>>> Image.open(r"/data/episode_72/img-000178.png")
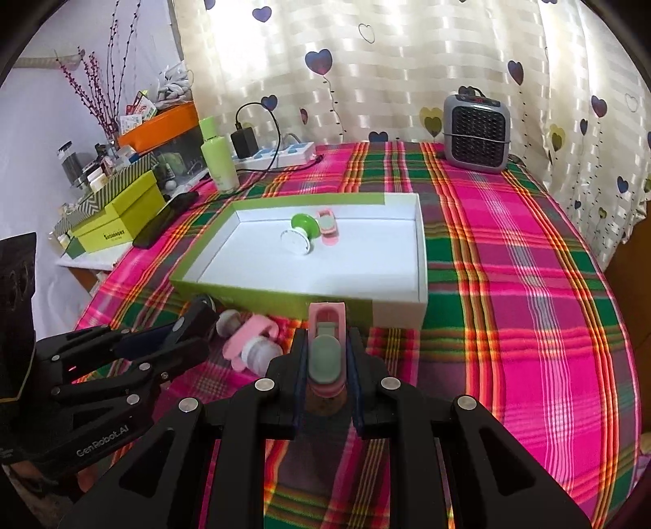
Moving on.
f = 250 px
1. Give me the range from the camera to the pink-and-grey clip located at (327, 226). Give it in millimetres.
254 millimeters
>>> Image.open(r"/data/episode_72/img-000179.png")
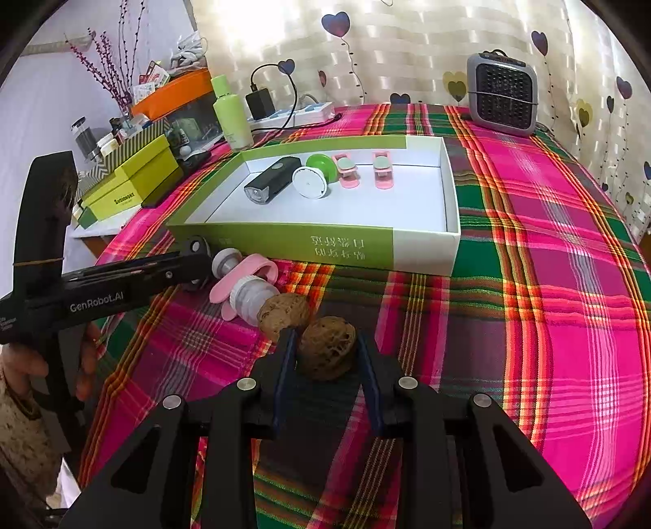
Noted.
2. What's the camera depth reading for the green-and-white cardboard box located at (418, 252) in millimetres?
134 millimeters
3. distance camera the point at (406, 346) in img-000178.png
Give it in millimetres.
171 millimeters
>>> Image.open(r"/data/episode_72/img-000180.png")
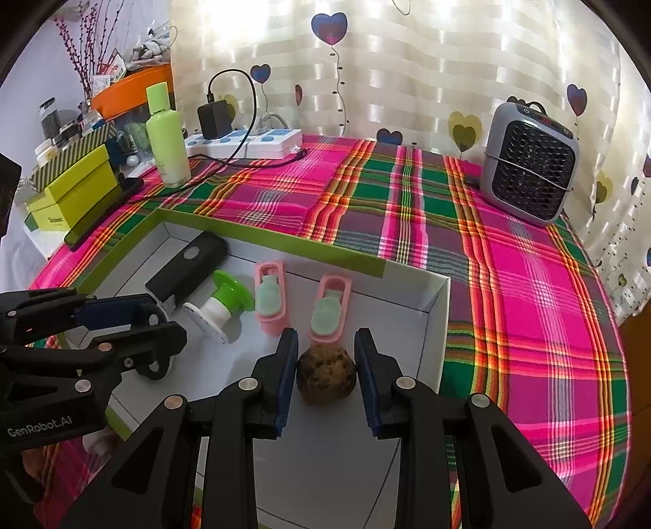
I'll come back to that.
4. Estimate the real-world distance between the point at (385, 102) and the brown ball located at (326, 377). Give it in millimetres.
422 millimeters
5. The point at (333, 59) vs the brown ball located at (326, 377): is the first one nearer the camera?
no
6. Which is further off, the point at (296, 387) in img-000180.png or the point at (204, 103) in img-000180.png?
the point at (204, 103) in img-000180.png
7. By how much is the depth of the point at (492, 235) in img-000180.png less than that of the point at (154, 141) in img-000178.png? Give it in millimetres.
260 millimeters
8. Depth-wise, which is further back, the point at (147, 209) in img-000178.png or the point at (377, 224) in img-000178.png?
the point at (147, 209) in img-000178.png
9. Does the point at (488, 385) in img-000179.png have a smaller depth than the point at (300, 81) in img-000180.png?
yes
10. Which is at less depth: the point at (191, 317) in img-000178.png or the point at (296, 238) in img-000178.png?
the point at (191, 317) in img-000178.png
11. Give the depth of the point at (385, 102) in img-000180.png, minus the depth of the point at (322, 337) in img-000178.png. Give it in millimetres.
231 millimeters
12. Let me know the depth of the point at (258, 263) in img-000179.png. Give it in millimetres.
156 millimeters
